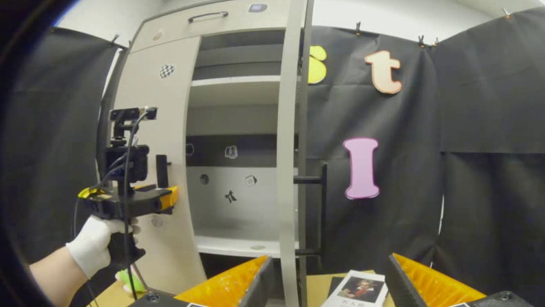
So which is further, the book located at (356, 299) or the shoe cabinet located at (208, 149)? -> the shoe cabinet
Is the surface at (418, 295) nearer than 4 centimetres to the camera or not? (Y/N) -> N
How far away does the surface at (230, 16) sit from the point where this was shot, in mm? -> 475 millimetres
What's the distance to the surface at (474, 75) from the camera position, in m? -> 0.622 metres
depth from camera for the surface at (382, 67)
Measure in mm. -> 983 millimetres
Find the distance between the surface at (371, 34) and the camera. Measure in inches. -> 40.0 inches
